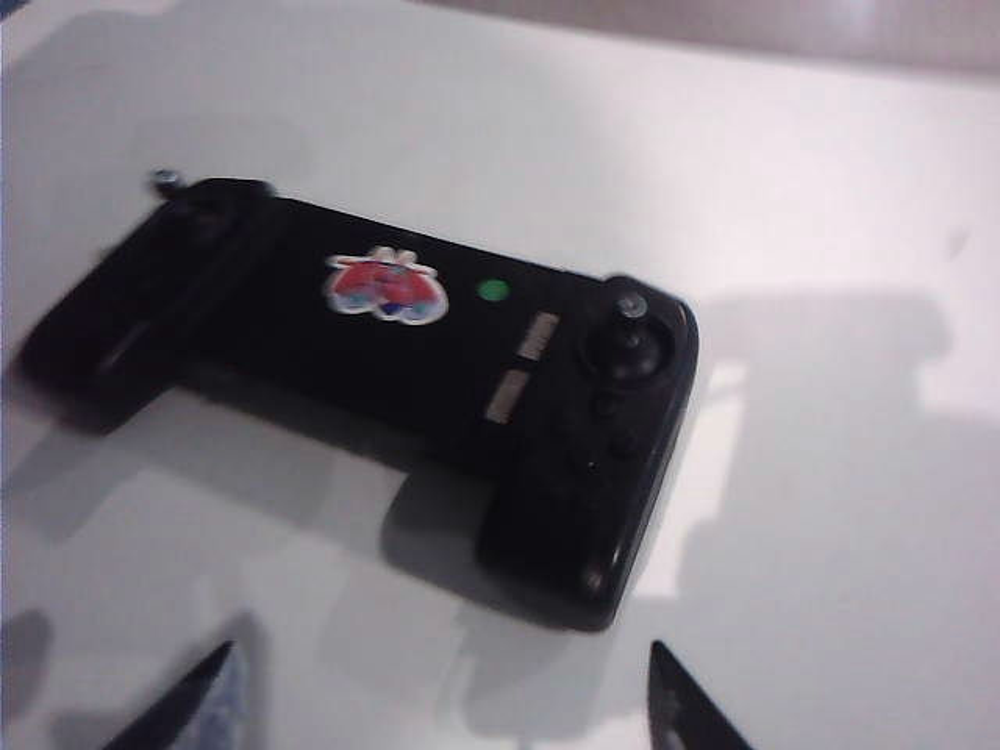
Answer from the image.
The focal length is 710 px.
Distance, please: fingertips to the controller located at (542, 378). Measure in mm. Format: JSON
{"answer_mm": 131}
